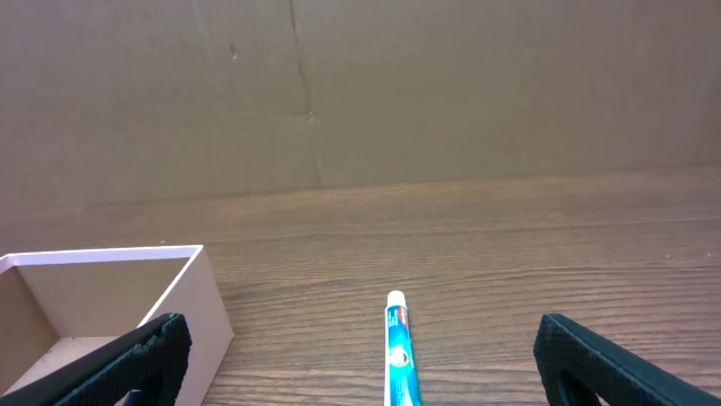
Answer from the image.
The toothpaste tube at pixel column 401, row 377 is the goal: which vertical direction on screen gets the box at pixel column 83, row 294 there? down
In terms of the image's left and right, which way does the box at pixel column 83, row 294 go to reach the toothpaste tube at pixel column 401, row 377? right
